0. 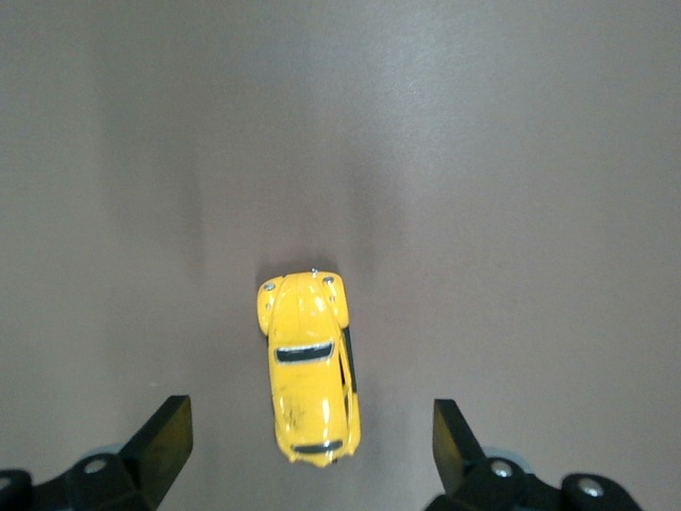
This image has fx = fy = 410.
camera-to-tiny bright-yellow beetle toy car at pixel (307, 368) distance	201 millimeters
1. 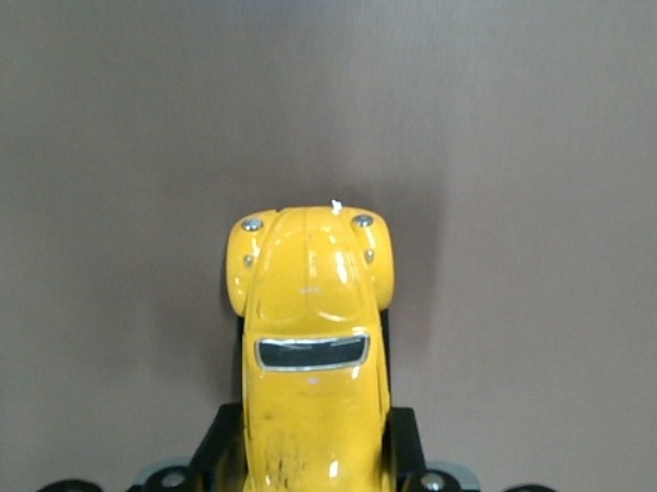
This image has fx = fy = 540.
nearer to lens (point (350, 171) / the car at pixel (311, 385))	the car at pixel (311, 385)
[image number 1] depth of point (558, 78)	171 millimeters
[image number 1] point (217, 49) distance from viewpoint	165 millimeters
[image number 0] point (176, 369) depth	237 millimeters
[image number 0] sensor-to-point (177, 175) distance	231 millimeters
